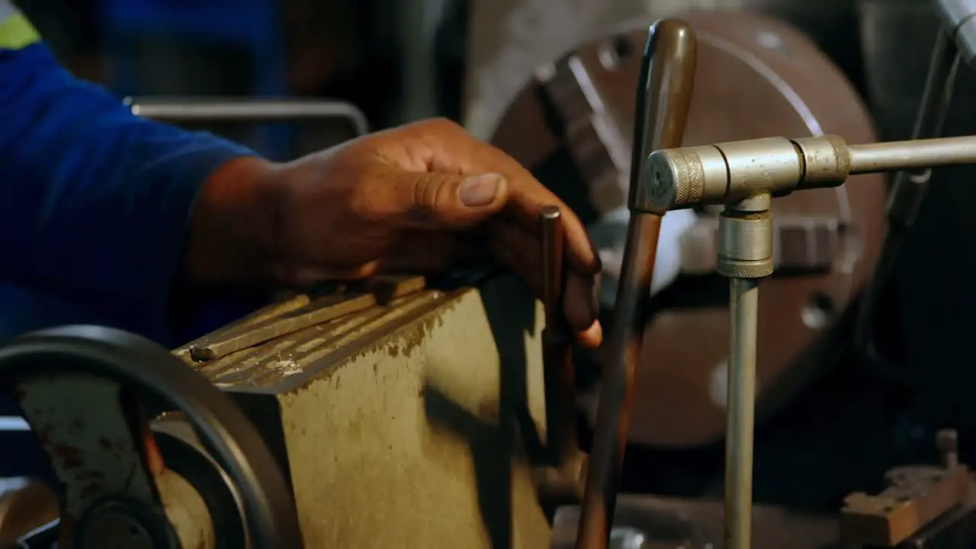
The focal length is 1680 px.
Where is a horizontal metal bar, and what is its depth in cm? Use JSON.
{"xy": [246, 111], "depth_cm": 120.8}
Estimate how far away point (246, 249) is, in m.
0.975
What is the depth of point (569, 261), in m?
0.863
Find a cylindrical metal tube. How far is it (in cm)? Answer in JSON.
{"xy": [557, 344], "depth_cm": 84.8}
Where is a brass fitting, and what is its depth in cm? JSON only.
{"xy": [742, 171], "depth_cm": 68.1}
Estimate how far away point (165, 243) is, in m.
0.989
